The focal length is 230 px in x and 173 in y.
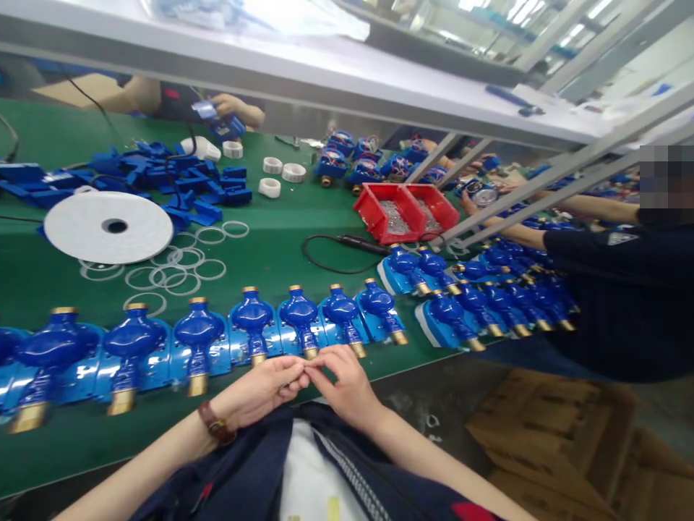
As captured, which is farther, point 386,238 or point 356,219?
point 356,219

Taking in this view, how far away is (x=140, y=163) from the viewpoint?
0.539 metres

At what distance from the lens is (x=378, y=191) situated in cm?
83.5

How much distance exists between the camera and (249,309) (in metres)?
0.400

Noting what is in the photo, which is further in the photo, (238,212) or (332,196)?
(332,196)

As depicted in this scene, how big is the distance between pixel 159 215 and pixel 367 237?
564mm

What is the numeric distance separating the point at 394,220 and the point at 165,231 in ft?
2.163

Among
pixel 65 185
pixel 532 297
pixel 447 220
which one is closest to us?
pixel 65 185

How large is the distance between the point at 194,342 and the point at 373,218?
2.084 ft

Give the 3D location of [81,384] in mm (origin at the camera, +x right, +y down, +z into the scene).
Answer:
(-382, 238, 286)

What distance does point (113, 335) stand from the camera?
0.988 ft

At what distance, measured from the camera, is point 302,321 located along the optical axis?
435 mm

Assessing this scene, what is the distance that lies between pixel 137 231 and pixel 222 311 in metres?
0.287

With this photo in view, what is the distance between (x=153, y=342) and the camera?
329 mm

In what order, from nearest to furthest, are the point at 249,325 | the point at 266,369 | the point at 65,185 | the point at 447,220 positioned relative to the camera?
the point at 266,369 < the point at 249,325 < the point at 65,185 < the point at 447,220

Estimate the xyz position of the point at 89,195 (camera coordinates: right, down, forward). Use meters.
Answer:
(-0.523, -0.176, 0.413)

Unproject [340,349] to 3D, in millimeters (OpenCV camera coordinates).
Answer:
(-9, 162, 314)

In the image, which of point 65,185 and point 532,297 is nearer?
point 65,185

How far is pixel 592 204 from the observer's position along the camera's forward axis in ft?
2.992

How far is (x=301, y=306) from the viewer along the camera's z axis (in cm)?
43.0

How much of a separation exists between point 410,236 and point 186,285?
0.665 metres

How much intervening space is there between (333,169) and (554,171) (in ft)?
1.927

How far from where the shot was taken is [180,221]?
50.7 cm
